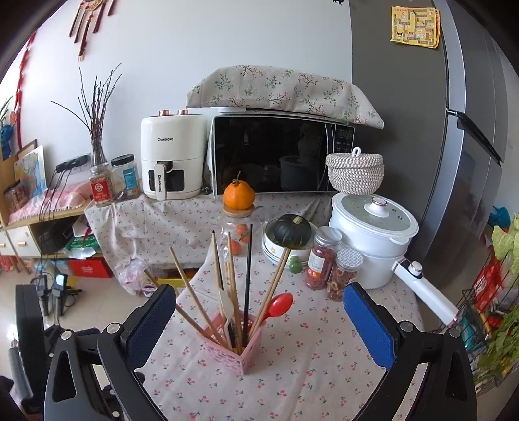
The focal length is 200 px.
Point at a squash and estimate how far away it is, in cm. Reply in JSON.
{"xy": [238, 195], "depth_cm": 47.4}
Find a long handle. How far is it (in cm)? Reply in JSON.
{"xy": [408, 271], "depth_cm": 34.5}
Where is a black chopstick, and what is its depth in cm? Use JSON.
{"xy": [246, 313], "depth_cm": 28.0}
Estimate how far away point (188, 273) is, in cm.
74.2
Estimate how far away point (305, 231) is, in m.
0.494
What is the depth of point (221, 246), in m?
0.561
